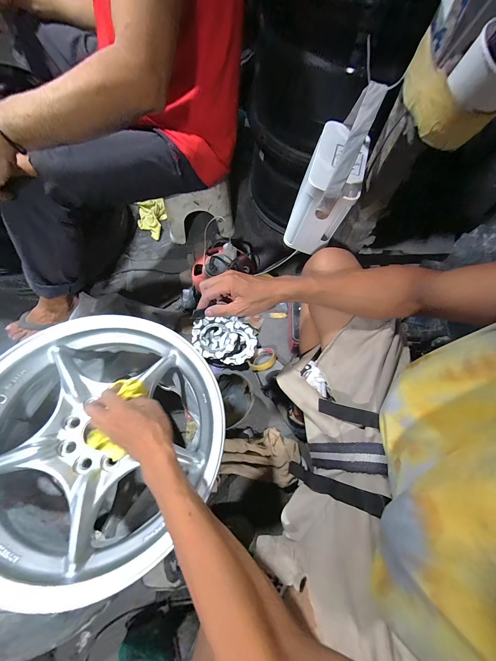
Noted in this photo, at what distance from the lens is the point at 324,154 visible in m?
0.462

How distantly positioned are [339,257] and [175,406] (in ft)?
1.953

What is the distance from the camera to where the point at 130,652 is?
0.493 metres

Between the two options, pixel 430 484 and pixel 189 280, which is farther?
pixel 189 280

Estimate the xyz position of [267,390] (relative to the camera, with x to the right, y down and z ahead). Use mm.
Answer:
(58, 174, 710)

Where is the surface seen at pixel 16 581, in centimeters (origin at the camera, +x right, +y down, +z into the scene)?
(-29.5, 31.9, 31.3)

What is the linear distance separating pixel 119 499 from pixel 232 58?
1.037 metres

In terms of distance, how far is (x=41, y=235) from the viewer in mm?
529

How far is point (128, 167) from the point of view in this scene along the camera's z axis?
542mm

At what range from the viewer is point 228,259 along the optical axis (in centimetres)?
79.5

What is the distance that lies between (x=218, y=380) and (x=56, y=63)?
94.0 centimetres

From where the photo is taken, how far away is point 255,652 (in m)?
0.207

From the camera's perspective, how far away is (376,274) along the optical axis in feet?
1.284

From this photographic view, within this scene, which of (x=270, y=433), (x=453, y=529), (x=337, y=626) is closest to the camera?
(x=453, y=529)

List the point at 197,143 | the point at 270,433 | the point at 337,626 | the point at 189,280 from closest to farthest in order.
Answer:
1. the point at 337,626
2. the point at 197,143
3. the point at 270,433
4. the point at 189,280

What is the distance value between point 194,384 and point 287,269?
0.617m

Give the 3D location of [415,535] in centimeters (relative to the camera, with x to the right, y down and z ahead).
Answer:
(15.6, 19.1, 22.9)

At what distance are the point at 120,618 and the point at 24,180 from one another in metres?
0.956

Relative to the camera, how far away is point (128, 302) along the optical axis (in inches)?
29.89

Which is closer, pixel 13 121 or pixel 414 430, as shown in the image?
pixel 414 430

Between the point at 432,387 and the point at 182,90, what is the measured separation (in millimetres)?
701

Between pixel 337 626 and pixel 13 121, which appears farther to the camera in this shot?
pixel 13 121

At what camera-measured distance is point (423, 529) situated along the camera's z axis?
224 mm
